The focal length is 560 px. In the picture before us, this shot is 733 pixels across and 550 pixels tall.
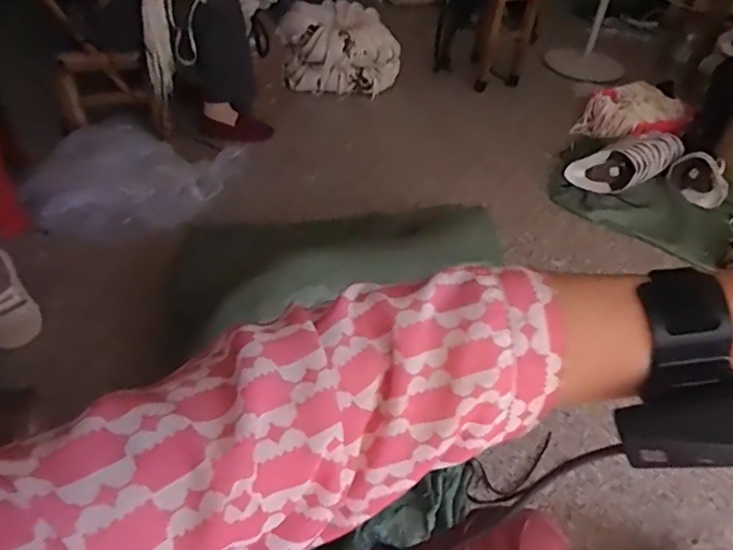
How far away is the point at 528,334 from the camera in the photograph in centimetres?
26.8

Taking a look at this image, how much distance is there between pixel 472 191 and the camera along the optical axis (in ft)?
5.956

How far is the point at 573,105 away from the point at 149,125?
1600 millimetres

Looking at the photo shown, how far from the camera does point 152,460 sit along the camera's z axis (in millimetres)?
203

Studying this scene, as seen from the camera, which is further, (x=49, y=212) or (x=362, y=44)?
(x=362, y=44)

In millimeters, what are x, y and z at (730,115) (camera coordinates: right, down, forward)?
(1144, -502, 1737)

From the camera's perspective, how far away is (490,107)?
6.962 ft

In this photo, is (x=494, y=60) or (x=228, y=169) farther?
(x=494, y=60)

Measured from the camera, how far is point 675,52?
96.30 inches

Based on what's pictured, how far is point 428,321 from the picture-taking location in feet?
0.885

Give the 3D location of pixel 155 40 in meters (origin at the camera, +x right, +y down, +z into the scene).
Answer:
(-0.521, -0.580, 1.408)

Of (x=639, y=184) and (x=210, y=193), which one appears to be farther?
(x=639, y=184)

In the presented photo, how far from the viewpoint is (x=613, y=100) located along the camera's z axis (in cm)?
201.6

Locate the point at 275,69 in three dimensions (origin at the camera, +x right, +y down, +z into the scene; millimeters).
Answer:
(-285, -647, 1780)

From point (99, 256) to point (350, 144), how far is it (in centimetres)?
87.6

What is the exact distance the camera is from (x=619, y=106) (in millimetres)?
1977

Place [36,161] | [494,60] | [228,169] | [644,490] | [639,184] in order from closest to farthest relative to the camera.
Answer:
[644,490], [36,161], [228,169], [639,184], [494,60]

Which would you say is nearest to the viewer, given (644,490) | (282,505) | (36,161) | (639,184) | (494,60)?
(282,505)

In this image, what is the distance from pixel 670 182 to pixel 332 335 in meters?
1.904

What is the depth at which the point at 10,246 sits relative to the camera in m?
1.367

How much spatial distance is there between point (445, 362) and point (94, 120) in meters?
1.580

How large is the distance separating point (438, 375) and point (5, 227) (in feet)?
4.685

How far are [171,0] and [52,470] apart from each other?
1440 millimetres
